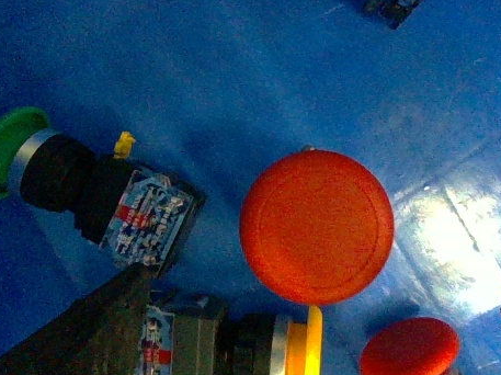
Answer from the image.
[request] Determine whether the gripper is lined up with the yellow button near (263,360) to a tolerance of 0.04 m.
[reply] no
